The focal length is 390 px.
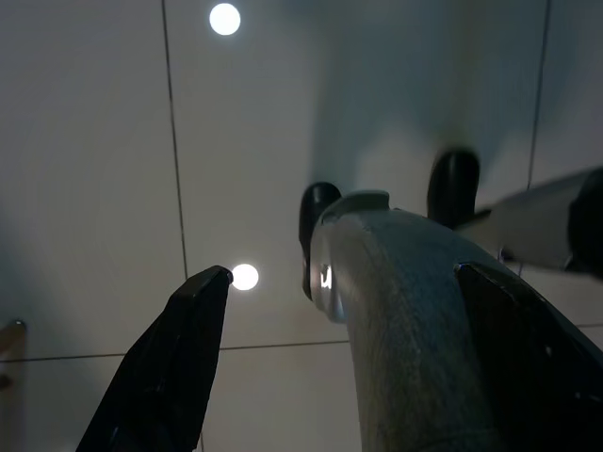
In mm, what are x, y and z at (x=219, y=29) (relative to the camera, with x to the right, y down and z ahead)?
(-121, -273, 530)

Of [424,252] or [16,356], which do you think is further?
[16,356]

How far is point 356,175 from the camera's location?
1.948ft

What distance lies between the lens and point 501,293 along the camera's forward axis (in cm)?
8.8

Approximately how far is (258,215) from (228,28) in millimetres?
270

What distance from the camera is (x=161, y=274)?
0.600 m

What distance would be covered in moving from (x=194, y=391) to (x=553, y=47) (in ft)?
2.373

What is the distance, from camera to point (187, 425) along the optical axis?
0.252 ft

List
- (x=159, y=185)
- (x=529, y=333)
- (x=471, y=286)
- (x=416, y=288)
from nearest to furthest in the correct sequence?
(x=529, y=333)
(x=471, y=286)
(x=416, y=288)
(x=159, y=185)

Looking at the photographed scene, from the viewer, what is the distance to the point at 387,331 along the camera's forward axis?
0.387 ft

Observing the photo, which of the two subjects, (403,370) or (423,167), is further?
(423,167)

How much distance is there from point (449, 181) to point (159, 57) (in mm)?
457

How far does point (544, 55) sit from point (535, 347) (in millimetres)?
675

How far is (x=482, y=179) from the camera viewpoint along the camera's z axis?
610mm

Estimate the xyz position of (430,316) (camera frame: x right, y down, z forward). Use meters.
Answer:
(0.037, 0.028, 0.114)

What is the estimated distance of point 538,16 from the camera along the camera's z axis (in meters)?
0.579

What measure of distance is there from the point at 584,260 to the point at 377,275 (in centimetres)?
20.9

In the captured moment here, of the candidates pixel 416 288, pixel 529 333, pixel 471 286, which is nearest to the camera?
pixel 529 333

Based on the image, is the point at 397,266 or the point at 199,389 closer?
the point at 199,389

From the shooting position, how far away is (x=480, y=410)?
8.8 centimetres

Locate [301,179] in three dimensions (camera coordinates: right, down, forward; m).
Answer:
(-0.006, -0.070, 0.591)

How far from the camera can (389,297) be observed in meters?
0.130

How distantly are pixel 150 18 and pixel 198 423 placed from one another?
58.3cm
